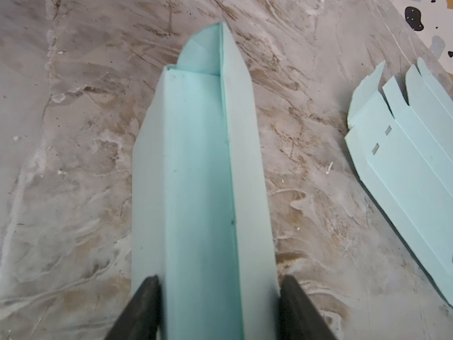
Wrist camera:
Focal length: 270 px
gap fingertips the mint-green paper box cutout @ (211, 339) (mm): 18
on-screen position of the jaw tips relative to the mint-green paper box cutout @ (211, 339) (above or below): above
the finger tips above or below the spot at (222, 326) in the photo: above
